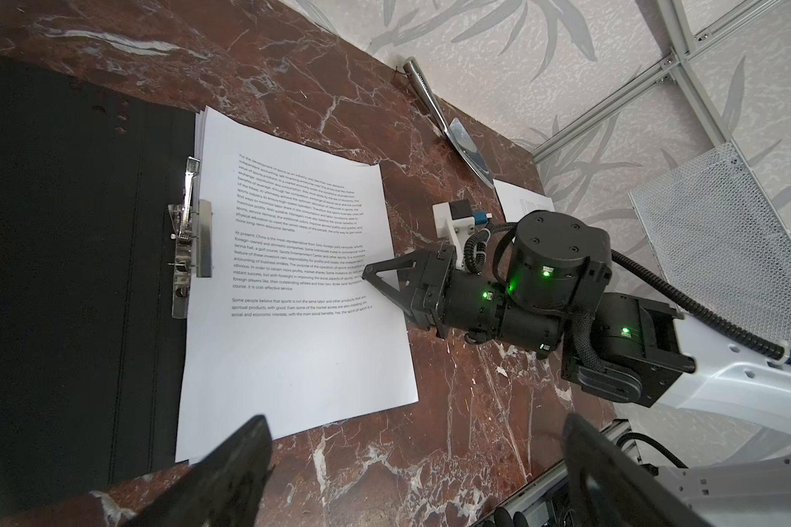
1. How much approach distance remains between the fingertips and the paper seen at <299, 352> in inches?
6.7 inches.
2. The paper seen at <299, 352>, relative to the gripper: left side or right side?
Left.
